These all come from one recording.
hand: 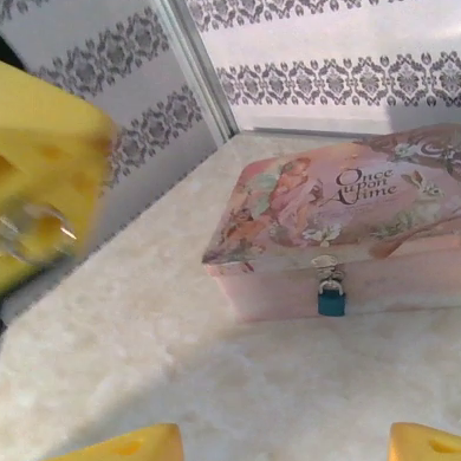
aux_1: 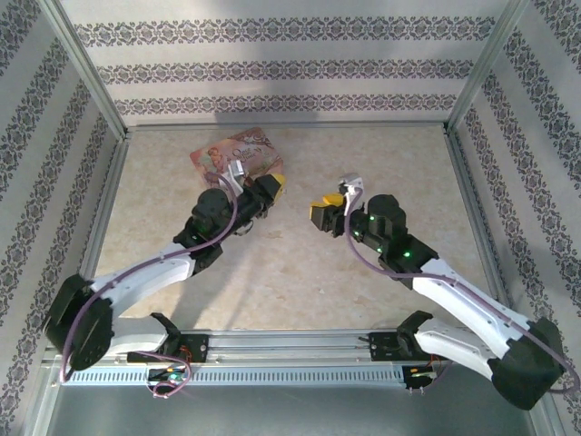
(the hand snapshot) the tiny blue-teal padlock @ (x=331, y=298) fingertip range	33 centimeters
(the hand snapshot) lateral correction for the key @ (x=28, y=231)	left
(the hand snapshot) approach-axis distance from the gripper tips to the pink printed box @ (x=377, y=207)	33 centimeters
